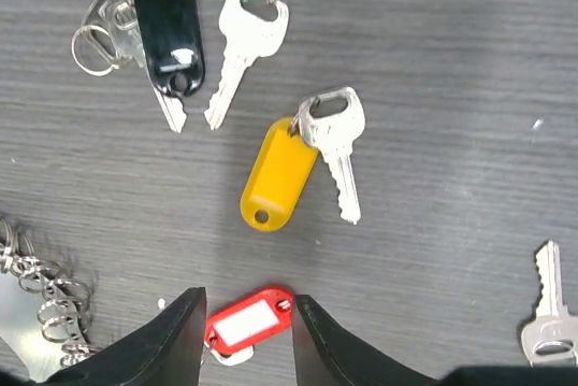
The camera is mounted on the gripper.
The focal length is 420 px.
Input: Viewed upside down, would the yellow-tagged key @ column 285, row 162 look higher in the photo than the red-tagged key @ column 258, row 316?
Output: no
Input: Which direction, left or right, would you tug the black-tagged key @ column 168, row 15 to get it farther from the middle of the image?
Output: left
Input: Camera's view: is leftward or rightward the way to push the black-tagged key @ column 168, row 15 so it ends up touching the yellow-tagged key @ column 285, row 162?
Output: rightward
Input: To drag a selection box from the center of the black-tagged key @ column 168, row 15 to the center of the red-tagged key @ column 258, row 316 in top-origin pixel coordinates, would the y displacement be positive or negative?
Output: positive
